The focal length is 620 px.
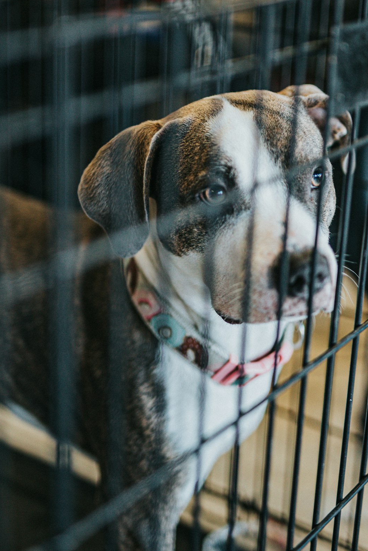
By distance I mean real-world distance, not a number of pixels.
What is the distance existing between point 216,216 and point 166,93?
1.32 ft

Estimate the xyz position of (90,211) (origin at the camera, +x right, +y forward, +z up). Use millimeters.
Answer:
(-95, 634, 65)

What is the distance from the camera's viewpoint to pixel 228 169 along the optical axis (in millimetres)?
654

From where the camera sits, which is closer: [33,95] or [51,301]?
[51,301]

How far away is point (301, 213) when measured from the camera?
61 centimetres

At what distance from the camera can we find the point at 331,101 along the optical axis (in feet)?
1.82

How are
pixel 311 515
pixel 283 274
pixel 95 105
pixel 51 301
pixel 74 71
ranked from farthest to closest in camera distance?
pixel 74 71 > pixel 95 105 > pixel 311 515 > pixel 51 301 > pixel 283 274

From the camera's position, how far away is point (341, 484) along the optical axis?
71 centimetres

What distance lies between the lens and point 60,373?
854 mm

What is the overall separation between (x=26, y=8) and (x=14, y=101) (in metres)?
0.32

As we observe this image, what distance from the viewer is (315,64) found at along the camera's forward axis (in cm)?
136

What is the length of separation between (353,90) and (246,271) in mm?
227

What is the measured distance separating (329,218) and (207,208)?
137 mm

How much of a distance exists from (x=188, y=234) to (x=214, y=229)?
0.04 meters

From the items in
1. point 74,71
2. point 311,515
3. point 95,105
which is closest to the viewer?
point 311,515

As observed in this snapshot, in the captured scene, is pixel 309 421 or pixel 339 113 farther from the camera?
pixel 309 421

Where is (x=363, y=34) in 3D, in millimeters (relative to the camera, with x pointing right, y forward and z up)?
(190, 659, 255)

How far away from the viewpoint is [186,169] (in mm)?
670

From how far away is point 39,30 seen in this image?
5.39 ft

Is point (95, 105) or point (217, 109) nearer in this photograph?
point (217, 109)

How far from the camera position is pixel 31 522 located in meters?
1.26

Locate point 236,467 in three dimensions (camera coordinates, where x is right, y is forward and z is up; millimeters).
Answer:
(46, 545, -168)

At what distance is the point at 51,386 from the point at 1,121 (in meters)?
0.43
